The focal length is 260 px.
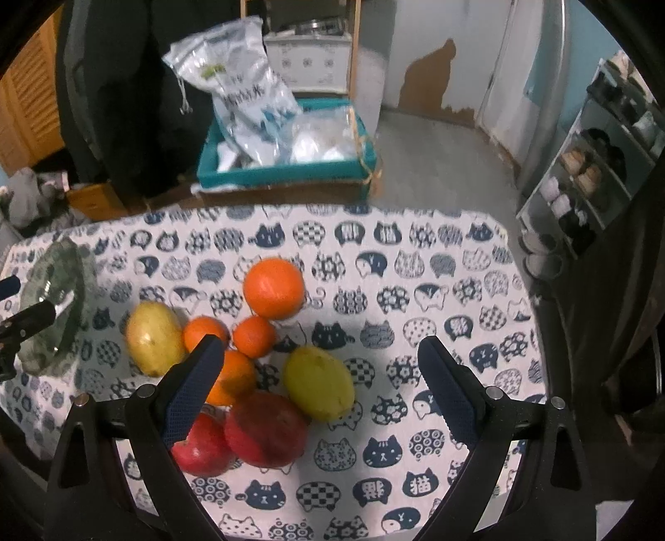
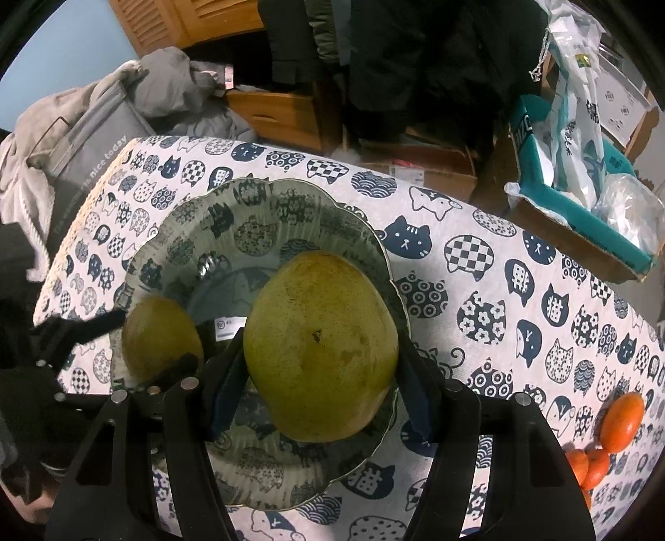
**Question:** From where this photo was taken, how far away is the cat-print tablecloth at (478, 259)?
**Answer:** I'd say 166 millimetres.

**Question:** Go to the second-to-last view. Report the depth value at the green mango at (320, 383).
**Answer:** Somewhere near 200 millimetres.

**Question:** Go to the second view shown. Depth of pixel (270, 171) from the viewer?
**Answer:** It's roughly 237 millimetres from the lens.

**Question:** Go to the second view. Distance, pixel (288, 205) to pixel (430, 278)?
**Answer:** Estimated: 134 millimetres.

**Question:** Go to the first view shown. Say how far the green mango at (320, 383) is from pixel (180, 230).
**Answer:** About 277 millimetres, straight-line.

